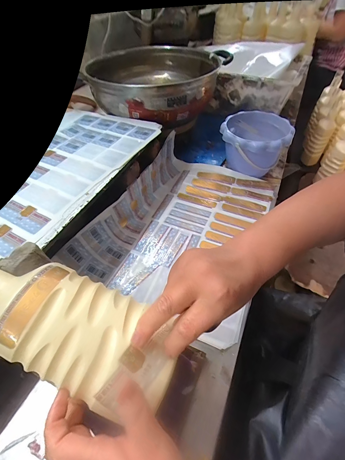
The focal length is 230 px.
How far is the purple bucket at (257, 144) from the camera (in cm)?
56.5
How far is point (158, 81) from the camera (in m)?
0.547
